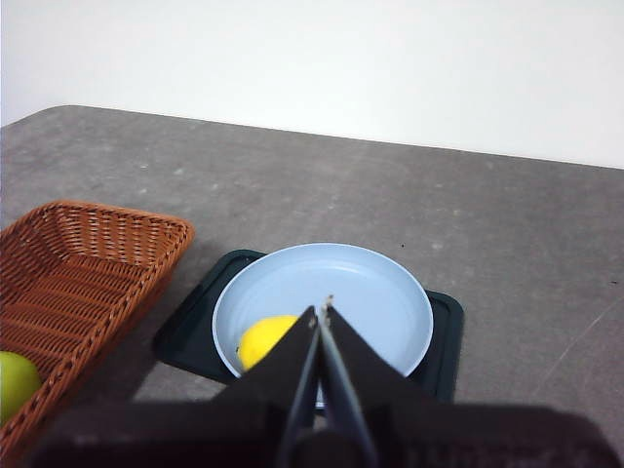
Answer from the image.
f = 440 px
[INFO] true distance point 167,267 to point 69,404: 13.3 cm
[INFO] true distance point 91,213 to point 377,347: 34.2 cm
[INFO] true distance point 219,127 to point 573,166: 61.5 cm
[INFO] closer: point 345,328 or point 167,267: point 345,328
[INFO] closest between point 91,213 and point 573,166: point 91,213
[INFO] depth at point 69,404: 35.4 cm
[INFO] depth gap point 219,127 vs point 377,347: 44.6 cm
